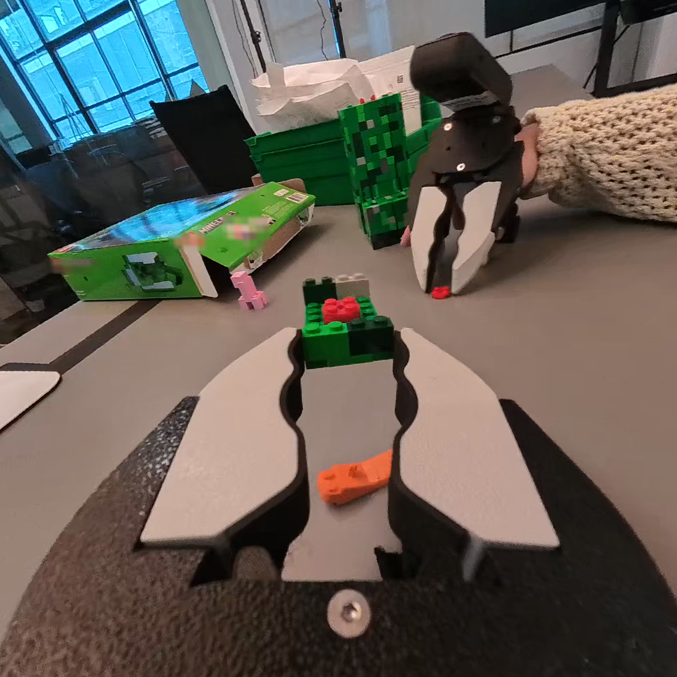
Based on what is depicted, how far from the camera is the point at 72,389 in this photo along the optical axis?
35.4 centimetres

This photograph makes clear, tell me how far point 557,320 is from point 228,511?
26.4cm

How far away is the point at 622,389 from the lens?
0.20m

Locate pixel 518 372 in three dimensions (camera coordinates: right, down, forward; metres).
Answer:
(0.113, 0.023, 0.225)

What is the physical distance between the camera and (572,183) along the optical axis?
33.7 cm

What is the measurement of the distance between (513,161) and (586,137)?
0.260 feet

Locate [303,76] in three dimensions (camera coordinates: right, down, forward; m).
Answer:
(-0.049, -0.376, 0.558)

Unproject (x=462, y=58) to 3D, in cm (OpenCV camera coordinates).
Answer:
(8.0, -17.6, 24.2)

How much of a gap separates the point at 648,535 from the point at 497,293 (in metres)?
0.20

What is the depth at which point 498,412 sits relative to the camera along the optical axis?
88 millimetres

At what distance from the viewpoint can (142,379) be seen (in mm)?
336

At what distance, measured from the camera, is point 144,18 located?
396.8 cm

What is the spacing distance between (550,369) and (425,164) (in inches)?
8.60

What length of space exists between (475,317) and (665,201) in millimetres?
199

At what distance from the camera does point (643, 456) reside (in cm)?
16.2

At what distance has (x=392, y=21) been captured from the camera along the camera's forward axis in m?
3.53

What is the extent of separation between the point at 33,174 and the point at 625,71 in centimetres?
514.7

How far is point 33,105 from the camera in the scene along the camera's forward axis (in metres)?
4.51
